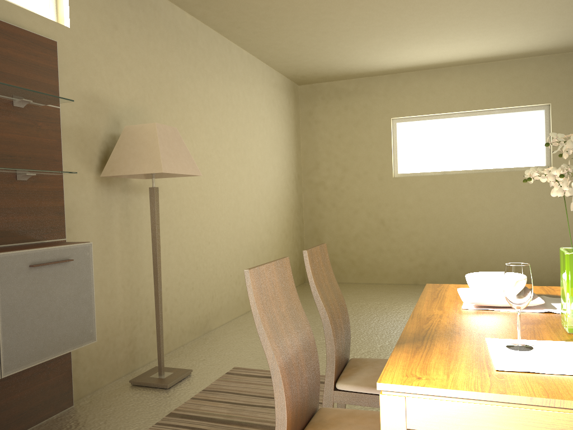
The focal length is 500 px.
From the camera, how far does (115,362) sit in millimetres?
3524

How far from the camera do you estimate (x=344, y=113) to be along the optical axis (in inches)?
287

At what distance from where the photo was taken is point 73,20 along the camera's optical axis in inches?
127

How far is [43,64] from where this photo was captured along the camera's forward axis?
294 cm

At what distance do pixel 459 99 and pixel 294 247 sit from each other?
305cm

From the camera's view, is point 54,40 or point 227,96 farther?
point 227,96

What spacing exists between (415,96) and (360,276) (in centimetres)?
270

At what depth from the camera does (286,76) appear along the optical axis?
6989 millimetres

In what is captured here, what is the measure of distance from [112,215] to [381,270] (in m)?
4.57

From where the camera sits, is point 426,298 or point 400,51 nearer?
point 426,298

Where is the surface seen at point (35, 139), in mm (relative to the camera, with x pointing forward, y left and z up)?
(2874, 1453, 439)

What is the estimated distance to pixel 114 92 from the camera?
11.8 ft

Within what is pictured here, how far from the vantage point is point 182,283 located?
4.37 metres

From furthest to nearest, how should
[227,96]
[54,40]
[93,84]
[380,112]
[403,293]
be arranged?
[380,112] > [403,293] > [227,96] > [93,84] > [54,40]

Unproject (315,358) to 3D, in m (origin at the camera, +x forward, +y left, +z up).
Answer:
(1.78, -0.11, -0.51)

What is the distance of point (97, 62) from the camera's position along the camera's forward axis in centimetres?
342

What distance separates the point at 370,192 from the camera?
23.6 feet

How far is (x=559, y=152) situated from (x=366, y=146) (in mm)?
2490

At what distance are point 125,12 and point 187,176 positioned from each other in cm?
132

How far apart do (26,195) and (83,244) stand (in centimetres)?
45

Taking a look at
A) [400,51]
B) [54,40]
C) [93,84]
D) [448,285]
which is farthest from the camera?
[400,51]

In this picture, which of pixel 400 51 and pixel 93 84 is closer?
pixel 93 84

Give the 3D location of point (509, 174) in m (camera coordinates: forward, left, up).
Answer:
(6.56, -2.95, 0.53)
